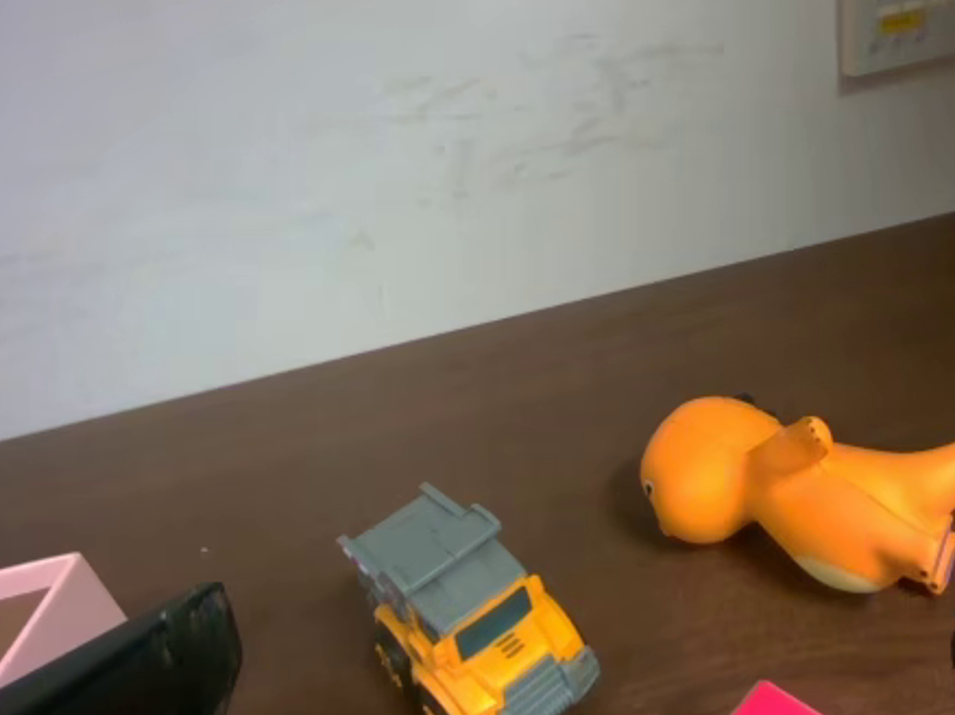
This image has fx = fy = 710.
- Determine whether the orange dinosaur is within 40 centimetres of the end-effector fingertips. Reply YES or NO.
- YES.
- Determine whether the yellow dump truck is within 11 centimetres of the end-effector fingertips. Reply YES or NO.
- NO.
